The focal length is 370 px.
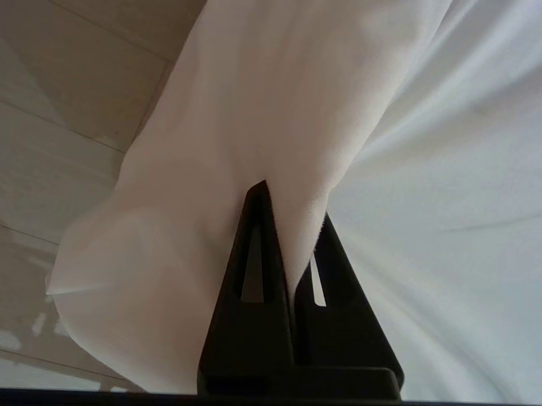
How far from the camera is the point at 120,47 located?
65.3 cm

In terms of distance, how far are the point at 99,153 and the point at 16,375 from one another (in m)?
0.421

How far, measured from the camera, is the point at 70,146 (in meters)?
0.624

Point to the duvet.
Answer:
(250, 129)

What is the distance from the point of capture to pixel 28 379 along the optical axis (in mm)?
614

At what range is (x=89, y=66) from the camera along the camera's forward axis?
63.4cm

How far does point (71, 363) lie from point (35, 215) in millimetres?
278

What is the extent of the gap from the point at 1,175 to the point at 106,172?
168 mm

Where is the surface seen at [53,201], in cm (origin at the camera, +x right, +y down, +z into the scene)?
(-38.1, -0.3, 61.6)

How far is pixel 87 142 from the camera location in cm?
63.4

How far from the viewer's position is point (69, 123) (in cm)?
62.3

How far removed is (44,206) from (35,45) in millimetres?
275

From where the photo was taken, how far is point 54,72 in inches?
24.15

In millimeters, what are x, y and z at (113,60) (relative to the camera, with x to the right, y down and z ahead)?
(-286, -259, 648)

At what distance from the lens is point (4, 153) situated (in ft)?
1.932
